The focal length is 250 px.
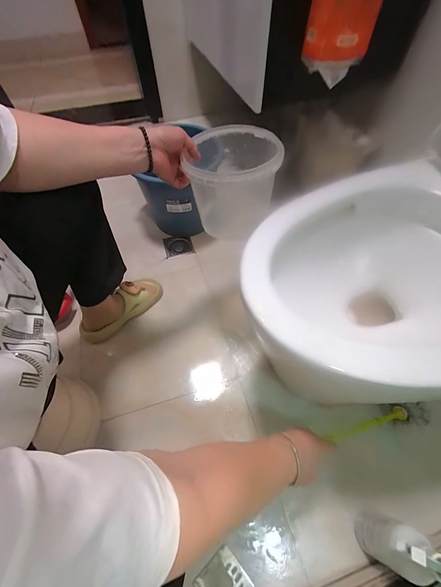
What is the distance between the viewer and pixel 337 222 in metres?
0.524

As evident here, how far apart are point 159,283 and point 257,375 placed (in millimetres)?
415

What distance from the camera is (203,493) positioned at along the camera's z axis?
0.205 meters

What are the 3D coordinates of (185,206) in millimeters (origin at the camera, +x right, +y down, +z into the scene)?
(-111, -277, 808)

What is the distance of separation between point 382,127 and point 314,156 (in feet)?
1.218

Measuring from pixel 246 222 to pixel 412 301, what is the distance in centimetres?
36.4

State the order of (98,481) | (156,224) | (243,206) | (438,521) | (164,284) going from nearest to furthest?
(98,481) → (243,206) → (438,521) → (164,284) → (156,224)

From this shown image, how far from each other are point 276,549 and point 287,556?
21 mm

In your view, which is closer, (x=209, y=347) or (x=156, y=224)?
(x=209, y=347)

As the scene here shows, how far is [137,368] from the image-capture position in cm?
69.5

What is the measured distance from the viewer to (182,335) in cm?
75.1

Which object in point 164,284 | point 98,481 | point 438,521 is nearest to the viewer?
point 98,481

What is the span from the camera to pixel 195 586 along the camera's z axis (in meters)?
0.459

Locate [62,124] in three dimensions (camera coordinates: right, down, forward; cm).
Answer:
(-22.2, -23.7, 35.5)

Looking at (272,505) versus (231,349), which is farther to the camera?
(231,349)

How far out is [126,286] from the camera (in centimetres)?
72.9

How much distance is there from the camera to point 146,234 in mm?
965

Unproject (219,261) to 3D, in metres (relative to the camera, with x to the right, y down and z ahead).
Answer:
(-0.004, -0.110, 0.867)

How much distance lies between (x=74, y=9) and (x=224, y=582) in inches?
117.09

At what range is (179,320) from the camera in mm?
777

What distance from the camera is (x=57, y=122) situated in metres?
0.355

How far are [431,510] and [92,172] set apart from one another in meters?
0.906

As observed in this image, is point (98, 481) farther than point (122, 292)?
No
